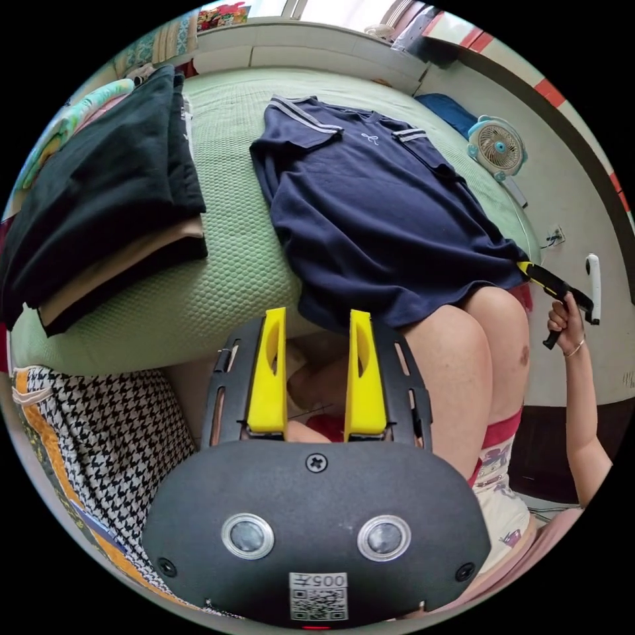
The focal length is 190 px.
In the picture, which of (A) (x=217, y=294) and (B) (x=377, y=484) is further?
(A) (x=217, y=294)

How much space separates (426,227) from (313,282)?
253 mm

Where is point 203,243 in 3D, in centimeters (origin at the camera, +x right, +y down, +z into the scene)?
(-15.6, -10.4, 20.3)

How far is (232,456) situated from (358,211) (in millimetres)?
317

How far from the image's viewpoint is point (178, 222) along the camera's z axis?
0.536ft

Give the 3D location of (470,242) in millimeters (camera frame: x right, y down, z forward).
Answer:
(351, -186, 327)

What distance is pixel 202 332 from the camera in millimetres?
230

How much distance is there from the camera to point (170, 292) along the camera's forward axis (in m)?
0.200

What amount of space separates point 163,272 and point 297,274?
0.193 metres

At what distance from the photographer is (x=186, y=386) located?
2.017 ft

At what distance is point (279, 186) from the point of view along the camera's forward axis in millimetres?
236

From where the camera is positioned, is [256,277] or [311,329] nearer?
[256,277]

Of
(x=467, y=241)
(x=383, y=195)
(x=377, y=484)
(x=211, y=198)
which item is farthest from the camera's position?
(x=467, y=241)

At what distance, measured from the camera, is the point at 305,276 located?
0.808ft

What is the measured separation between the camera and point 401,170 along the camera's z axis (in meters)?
0.312

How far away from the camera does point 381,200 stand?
0.911ft

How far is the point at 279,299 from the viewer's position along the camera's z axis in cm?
25.4

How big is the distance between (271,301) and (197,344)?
130mm

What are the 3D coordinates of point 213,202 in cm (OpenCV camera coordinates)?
(-16.7, -18.5, 22.4)

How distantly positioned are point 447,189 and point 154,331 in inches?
26.56

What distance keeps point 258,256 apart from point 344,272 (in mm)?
121

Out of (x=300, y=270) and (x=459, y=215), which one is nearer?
(x=300, y=270)

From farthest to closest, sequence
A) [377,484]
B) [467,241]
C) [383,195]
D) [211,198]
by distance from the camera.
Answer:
[467,241]
[383,195]
[211,198]
[377,484]
